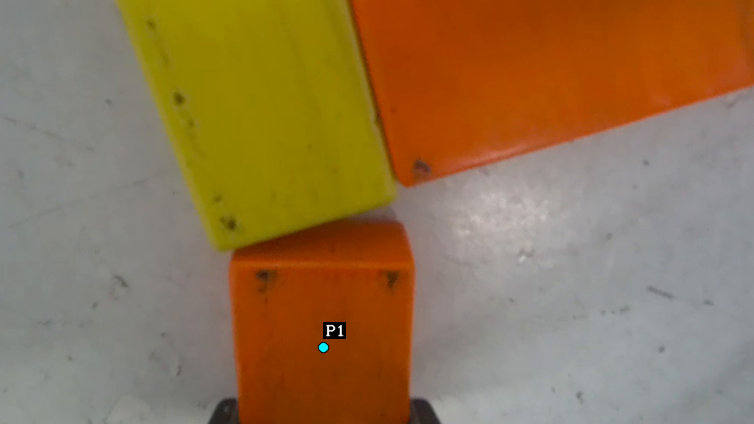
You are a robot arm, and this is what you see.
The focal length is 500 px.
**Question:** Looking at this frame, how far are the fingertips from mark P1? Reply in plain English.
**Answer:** That's about 2.6cm.

